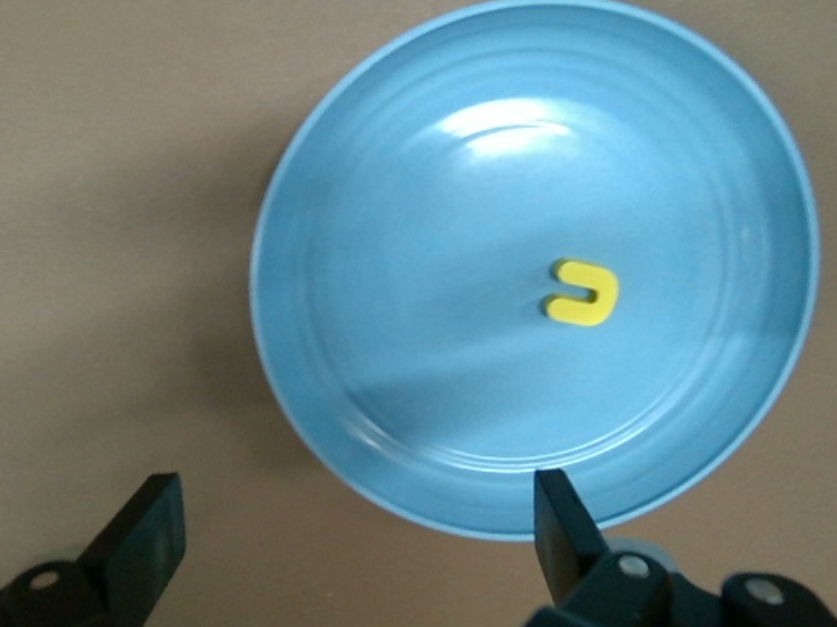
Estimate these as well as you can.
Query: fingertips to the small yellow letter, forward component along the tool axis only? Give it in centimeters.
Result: Approx. 6.4 cm
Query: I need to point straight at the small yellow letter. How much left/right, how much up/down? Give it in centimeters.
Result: 8.8 cm to the right, then 4.1 cm up
